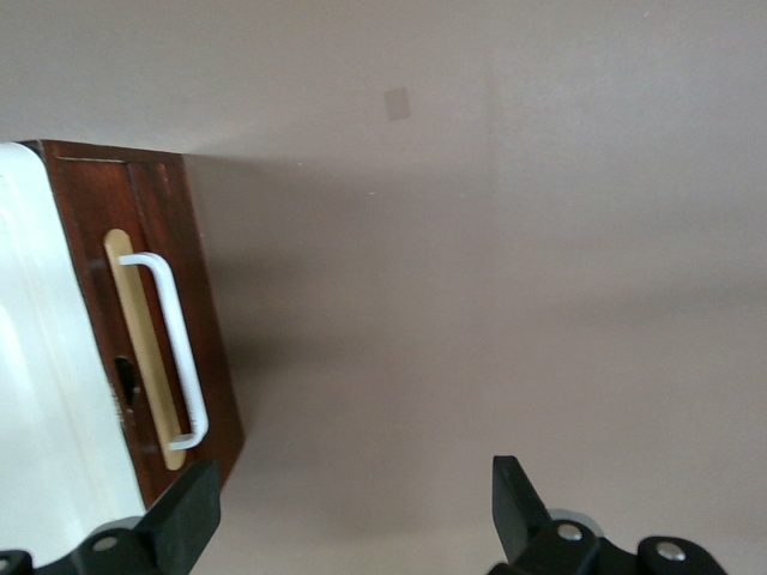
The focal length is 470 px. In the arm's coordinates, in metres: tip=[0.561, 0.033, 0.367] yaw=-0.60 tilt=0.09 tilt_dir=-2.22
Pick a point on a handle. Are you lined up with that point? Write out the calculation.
Handle: at (181, 347)
Going straight down, the gripper lands at: (375, 256)
Gap right in the picture ~ -0.172 m
Gap up in the picture ~ -0.058 m
Picture right, in the arm's axes = (cos(yaw), sin(yaw)) = (cos(-0.60), sin(-0.60)) = (0.825, -0.565)
Picture up, in the arm's axes = (-sin(yaw), cos(yaw)) = (0.565, 0.825)
Move = gap right * picture right + gap up * picture up = -0.172 * (0.825, -0.565) + (-0.058) * (0.565, 0.825) = (-0.175, 0.049) m
Goal = tip + move = (0.561, 0.033) + (-0.175, 0.049) = (0.386, 0.082) m
Distance to move = sqrt((-0.175)**2 + 0.049**2) = 0.182 m
Lined up (within 0.02 m)? 0.182 >= 0.02, so no
